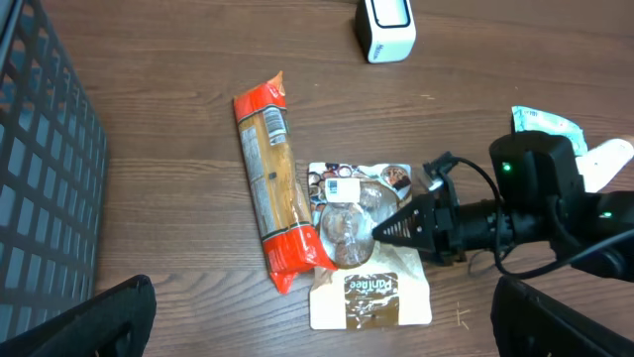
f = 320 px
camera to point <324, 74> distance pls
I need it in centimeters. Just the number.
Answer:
57.7
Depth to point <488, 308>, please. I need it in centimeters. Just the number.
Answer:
8.9
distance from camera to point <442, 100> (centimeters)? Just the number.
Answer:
60.5
